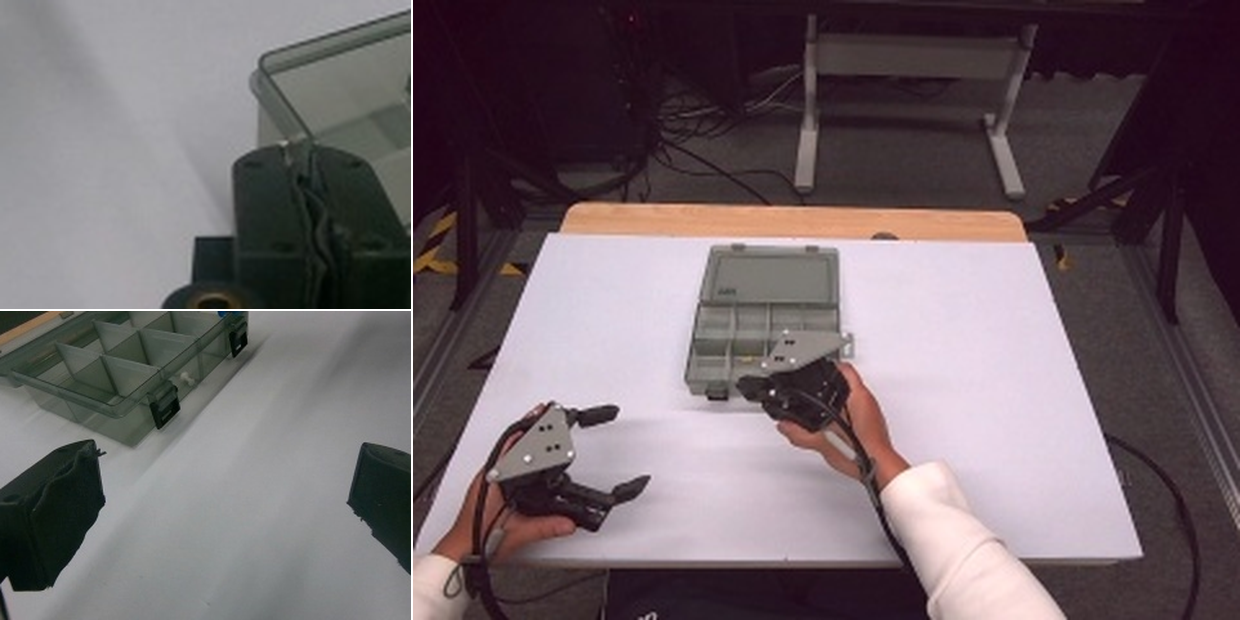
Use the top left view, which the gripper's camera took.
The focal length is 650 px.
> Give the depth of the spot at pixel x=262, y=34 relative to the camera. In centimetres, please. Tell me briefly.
I'd say 26.7 cm.
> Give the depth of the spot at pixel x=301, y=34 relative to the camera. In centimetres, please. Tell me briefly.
I'd say 26.6 cm.
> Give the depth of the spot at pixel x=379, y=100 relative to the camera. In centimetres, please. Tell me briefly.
I'd say 23.2 cm.
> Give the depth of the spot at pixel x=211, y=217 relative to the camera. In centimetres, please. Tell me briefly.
I'd say 20.9 cm.
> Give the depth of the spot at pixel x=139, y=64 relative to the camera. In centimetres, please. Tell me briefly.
I'd say 25.7 cm.
